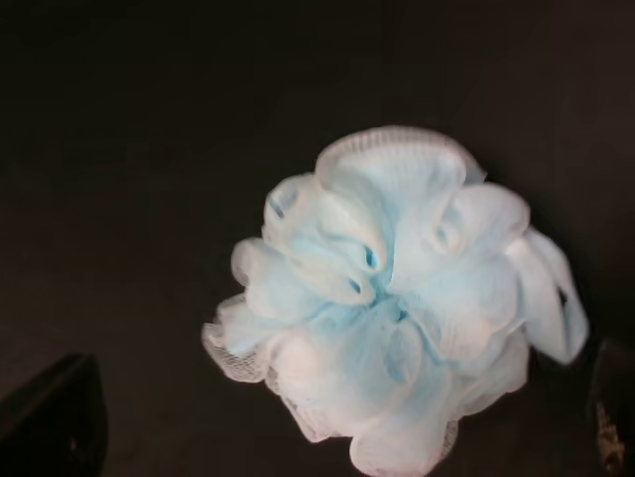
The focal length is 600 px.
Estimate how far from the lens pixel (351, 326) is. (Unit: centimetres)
24.7
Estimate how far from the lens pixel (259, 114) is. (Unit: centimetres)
34.7
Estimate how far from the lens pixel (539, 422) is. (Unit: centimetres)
33.0
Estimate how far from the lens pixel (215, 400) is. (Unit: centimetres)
34.0
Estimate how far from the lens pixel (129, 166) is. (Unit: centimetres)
34.8
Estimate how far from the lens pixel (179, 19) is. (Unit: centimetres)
35.1
